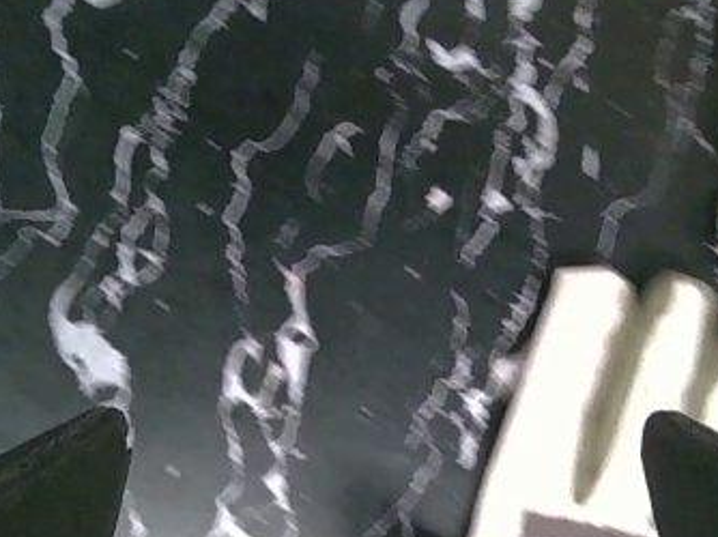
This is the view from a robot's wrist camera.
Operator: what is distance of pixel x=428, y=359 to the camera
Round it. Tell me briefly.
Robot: 28 centimetres.
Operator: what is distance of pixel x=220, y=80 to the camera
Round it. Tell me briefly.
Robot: 27 centimetres.
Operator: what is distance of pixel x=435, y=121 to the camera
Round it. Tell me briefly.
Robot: 29 centimetres.
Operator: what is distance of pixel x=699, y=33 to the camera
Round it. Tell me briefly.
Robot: 31 centimetres.
